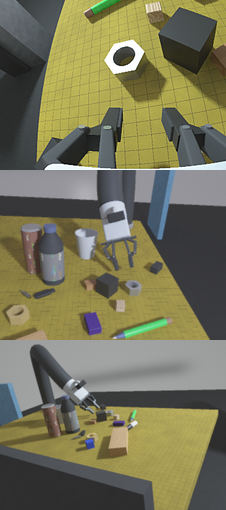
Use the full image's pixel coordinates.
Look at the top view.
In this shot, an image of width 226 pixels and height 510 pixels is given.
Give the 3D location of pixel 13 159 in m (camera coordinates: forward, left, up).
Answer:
(1.430, 1.088, -0.783)

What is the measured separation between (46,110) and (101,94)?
0.09 meters

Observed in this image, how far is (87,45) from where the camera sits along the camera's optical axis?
22.8 centimetres

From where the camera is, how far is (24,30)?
150.3 cm

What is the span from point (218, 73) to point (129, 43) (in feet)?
0.33

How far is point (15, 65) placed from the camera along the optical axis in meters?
1.72

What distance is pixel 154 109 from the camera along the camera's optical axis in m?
0.15

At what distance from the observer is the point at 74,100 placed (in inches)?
7.76

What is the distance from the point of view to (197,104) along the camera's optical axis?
139 mm

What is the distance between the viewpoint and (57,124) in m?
0.19

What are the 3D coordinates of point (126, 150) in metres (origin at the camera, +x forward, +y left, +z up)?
(0.149, -0.012, -0.063)

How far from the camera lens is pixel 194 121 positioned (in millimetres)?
134

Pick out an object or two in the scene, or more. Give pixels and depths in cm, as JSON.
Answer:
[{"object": "cube", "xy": [187, 39], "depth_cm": 12.4}, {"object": "nut", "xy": [122, 54], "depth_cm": 18.5}]
